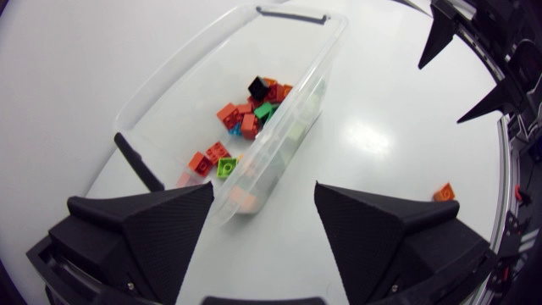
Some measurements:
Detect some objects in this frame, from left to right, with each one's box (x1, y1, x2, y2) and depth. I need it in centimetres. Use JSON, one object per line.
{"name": "clear plastic bin", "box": [115, 4, 347, 224], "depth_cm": 25.2}
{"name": "orange toy brick", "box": [188, 152, 213, 177], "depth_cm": 30.2}
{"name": "orange toy brick", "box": [206, 141, 230, 165], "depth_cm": 31.4}
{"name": "lime green toy brick", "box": [217, 158, 238, 179], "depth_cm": 29.3}
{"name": "orange toy brick", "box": [217, 103, 241, 130], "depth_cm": 32.9}
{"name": "blue toy brick", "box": [228, 123, 241, 136], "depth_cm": 33.6}
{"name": "orange toy brick", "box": [236, 103, 253, 115], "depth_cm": 33.3}
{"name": "orange toy brick", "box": [241, 114, 258, 140], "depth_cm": 31.3}
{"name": "black toy brick", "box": [248, 76, 269, 101], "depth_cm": 33.0}
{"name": "lime green toy brick", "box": [253, 102, 273, 119], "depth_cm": 31.9}
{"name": "red toy brick", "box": [263, 84, 277, 102], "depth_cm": 33.4}

